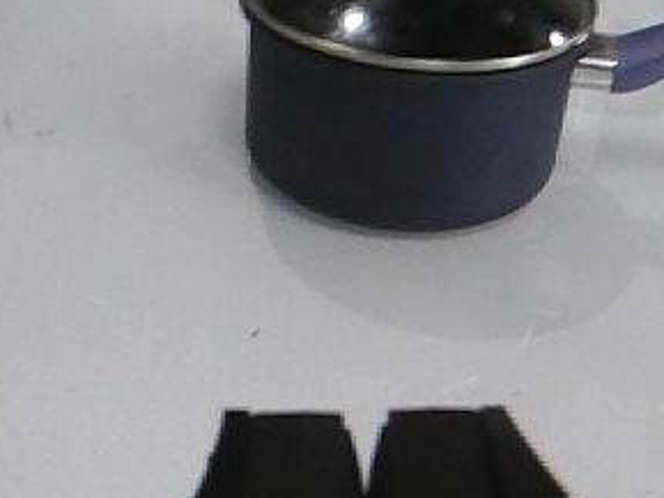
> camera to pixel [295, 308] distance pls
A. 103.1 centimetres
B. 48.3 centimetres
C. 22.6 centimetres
B
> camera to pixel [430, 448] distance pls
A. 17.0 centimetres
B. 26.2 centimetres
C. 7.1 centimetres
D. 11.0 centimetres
D
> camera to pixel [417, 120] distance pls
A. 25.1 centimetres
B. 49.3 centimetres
B
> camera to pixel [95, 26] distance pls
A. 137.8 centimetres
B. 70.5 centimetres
B
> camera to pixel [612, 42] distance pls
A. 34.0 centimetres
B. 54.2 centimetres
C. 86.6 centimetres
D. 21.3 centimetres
B
